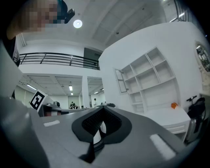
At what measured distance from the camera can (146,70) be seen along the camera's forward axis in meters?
0.755

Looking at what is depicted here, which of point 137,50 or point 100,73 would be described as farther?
point 100,73

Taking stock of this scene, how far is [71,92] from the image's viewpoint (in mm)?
4409

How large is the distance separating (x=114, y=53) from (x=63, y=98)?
702.3 cm

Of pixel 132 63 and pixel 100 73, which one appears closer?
pixel 132 63

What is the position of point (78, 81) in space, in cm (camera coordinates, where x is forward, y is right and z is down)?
(282.3, -164.2, -9.8)

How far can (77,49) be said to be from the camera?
2619 millimetres

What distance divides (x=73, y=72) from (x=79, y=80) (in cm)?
94.6

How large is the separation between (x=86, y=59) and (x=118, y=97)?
8.713 ft

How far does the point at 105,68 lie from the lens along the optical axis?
221.6 centimetres

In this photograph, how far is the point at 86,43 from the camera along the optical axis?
2.878m

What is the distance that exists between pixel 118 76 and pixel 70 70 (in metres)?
1.869

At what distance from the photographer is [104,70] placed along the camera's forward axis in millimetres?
2269

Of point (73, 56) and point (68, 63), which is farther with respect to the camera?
point (73, 56)

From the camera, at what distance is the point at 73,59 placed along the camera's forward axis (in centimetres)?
217.3

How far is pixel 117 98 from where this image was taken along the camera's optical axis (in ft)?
5.184

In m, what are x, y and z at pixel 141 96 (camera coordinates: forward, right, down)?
(0.813, 0.702, 0.260)

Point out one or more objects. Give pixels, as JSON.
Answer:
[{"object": "desk", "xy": [163, 116]}]
